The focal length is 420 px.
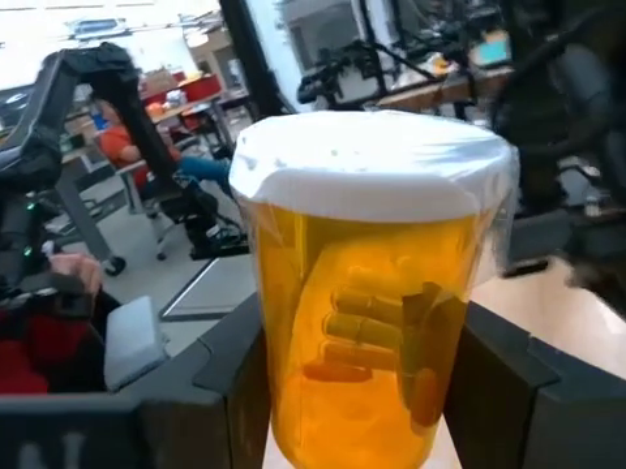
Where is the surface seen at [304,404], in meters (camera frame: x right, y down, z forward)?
(-0.002, 0.031, 0.077)

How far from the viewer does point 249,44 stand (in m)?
0.618

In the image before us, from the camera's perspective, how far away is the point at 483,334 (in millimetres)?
73

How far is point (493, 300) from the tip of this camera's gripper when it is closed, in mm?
409

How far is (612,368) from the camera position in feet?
1.126

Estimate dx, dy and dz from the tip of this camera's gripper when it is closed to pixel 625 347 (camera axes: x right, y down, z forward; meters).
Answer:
(0.259, 0.079, 0.247)

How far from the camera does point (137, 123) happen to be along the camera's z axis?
0.729m

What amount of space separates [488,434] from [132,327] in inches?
32.60

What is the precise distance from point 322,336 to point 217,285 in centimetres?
282.9

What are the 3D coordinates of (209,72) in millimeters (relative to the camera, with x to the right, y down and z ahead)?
(-1221, -1914, 4915)

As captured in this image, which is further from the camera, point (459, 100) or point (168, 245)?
point (168, 245)

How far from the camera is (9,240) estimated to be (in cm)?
48.9

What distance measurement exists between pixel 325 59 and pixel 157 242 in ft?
8.098

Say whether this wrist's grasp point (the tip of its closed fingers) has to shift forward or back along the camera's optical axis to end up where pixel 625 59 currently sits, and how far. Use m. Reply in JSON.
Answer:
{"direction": "forward", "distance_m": 0.105}

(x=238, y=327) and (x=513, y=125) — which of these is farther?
(x=513, y=125)

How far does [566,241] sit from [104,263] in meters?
3.884

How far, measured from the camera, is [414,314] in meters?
0.068

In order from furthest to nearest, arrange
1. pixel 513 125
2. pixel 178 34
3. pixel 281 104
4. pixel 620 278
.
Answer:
pixel 178 34 → pixel 281 104 → pixel 513 125 → pixel 620 278

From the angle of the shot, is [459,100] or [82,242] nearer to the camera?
[459,100]

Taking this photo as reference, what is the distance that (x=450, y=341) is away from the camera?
7.3cm

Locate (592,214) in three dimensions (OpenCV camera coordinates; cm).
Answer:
(14.5, -1.1, 21.5)

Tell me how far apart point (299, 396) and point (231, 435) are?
15 mm

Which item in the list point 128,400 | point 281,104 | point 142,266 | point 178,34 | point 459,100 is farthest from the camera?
point 178,34

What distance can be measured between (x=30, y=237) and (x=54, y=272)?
69 mm

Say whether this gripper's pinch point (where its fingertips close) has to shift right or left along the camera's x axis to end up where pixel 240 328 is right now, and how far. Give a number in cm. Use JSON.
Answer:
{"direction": "left", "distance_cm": 2.5}

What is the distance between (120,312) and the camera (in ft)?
2.868

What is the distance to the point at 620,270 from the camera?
0.643 feet
